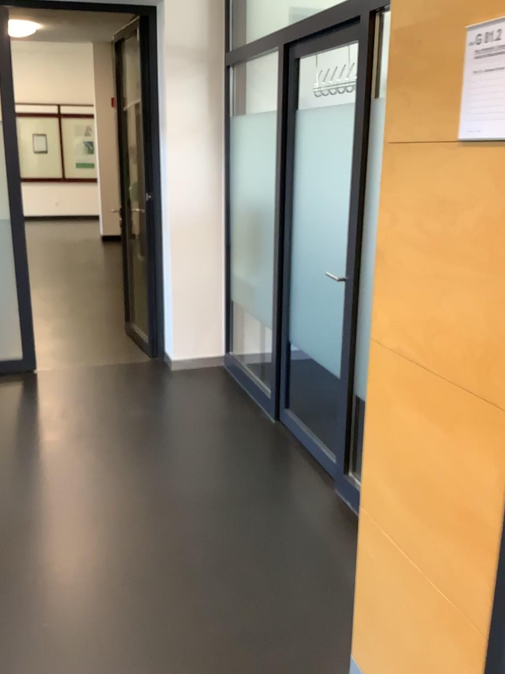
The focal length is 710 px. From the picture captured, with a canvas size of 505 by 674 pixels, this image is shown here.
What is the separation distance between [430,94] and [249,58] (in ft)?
11.5

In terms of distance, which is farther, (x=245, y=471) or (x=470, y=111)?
(x=245, y=471)

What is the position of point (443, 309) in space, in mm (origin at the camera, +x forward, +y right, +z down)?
(1539, 414, -60)

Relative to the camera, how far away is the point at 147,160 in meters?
4.92

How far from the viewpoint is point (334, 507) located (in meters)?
3.18

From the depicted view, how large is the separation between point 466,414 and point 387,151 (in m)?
0.66

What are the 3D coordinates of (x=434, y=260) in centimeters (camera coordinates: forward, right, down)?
(157, 40, -17)

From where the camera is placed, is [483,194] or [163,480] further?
[163,480]

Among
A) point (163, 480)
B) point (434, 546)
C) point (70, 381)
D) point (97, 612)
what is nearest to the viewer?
point (434, 546)

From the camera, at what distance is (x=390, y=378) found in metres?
1.78

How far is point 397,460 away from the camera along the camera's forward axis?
70.1 inches

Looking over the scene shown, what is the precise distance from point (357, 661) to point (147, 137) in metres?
3.78

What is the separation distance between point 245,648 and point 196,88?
365cm

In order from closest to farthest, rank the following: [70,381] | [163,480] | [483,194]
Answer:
[483,194] → [163,480] → [70,381]

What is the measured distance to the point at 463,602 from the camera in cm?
154

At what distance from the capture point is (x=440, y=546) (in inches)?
63.8

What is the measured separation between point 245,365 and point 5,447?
1.79 metres

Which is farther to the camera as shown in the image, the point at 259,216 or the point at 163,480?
the point at 259,216

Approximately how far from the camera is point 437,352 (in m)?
1.58

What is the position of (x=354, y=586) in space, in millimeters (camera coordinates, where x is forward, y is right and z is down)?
(2080, 302, 737)

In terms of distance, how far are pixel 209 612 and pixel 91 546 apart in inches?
25.4

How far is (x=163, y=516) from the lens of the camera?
3.09 meters

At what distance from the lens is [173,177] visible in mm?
4883
